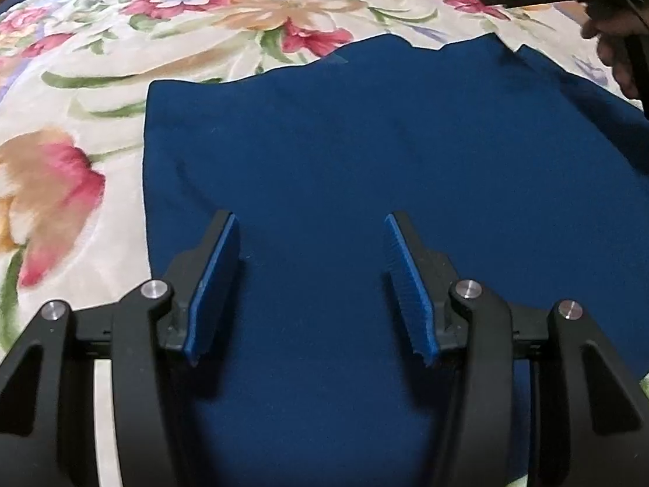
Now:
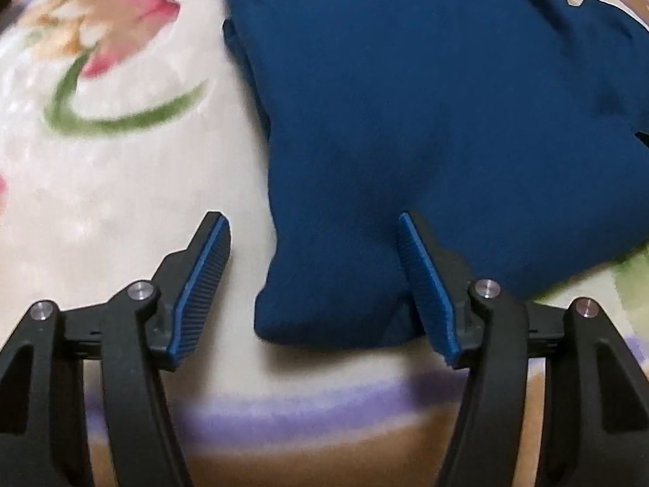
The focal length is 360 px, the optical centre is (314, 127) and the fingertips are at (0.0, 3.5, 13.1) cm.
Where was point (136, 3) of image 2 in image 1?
[61, 177]
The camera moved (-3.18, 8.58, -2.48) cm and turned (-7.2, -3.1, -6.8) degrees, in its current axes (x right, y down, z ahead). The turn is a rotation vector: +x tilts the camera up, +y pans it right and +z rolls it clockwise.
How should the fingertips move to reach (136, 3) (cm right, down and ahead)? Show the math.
Same point in image 1: (61, 177)
Lens distortion: too large to triangulate
Depth by eye ≈ 25.0 cm
Right of the camera ≈ -14.3 cm
Down from the camera ≈ -9.9 cm
Offset = (right, down, depth) - fingertips = (-14.3, -9.9, 25.0) - (0.0, 3.5, 13.1) = (-14.3, -13.4, 11.9) cm
Would closing now pinch that exact spot? no
